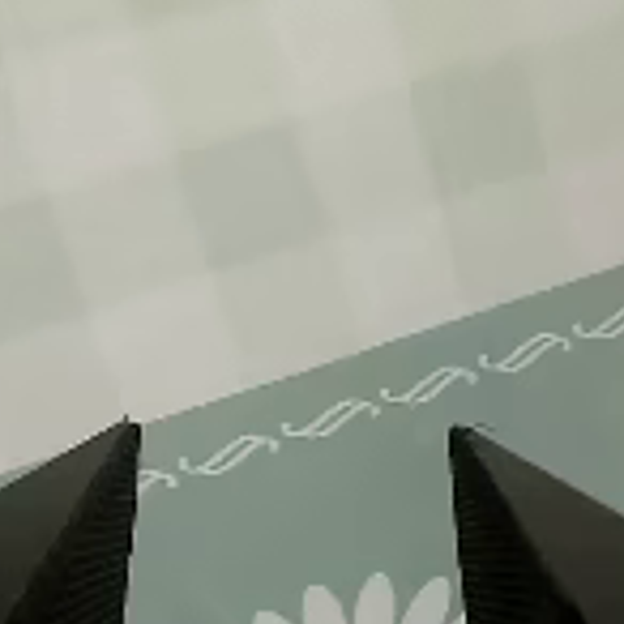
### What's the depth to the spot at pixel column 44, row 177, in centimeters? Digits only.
30.3

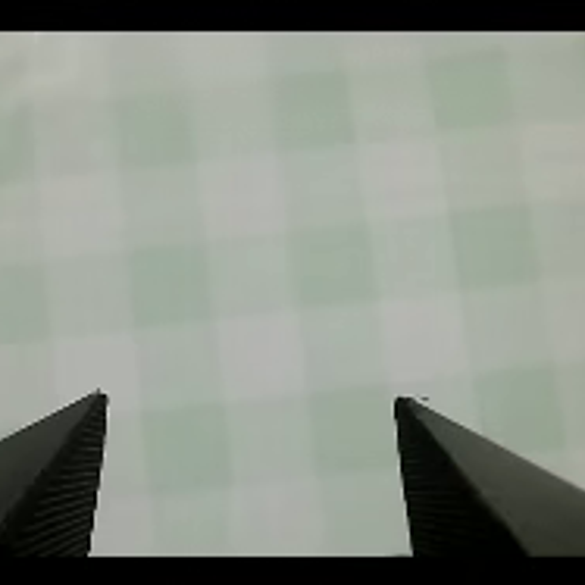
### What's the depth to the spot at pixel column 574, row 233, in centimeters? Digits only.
35.8

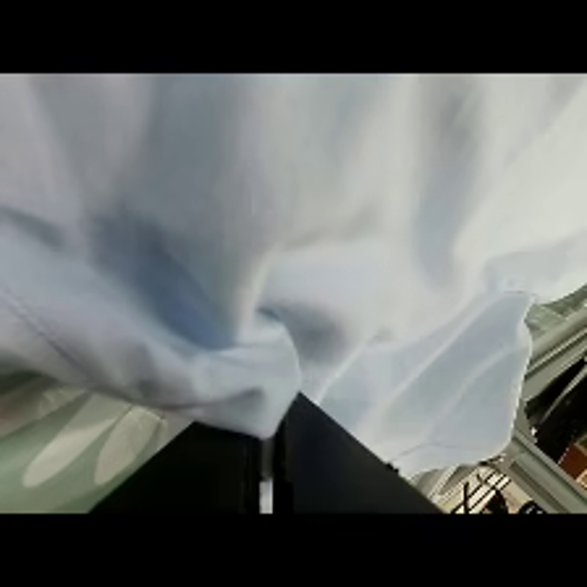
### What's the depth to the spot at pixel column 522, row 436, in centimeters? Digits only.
40.0

